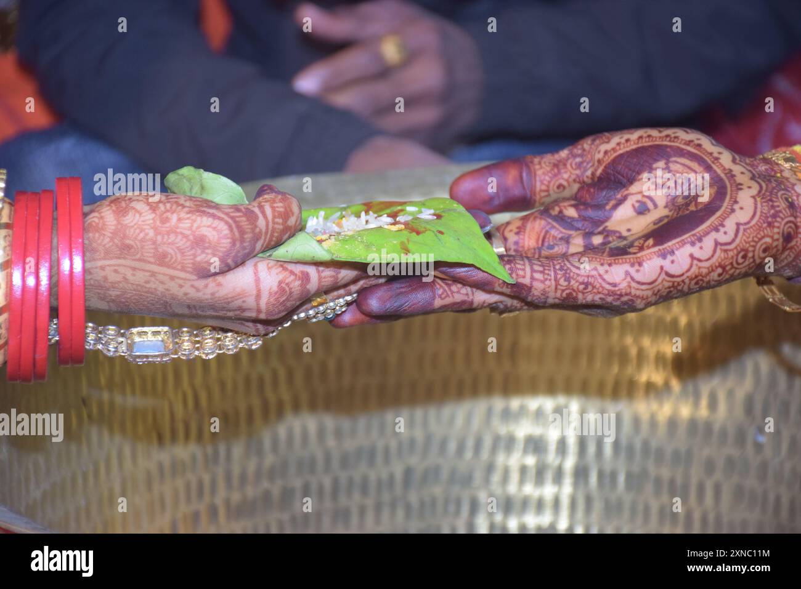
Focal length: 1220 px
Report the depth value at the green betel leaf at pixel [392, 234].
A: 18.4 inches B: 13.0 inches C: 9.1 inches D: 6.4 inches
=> A: 18.4 inches
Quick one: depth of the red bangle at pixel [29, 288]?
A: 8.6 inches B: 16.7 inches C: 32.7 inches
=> B: 16.7 inches
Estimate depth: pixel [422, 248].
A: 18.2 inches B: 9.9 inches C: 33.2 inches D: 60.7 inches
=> A: 18.2 inches
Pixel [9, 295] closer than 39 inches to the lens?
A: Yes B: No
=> A: Yes
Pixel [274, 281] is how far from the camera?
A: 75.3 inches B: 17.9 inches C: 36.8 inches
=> B: 17.9 inches
